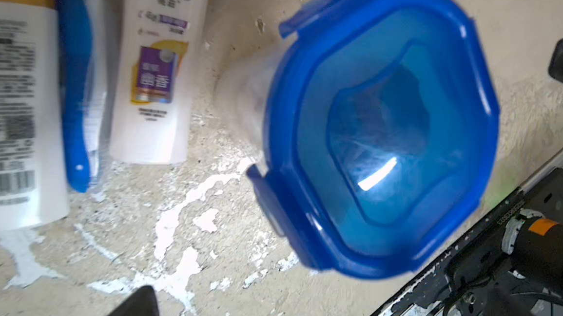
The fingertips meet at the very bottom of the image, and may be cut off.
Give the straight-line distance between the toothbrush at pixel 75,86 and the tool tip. 164 millimeters
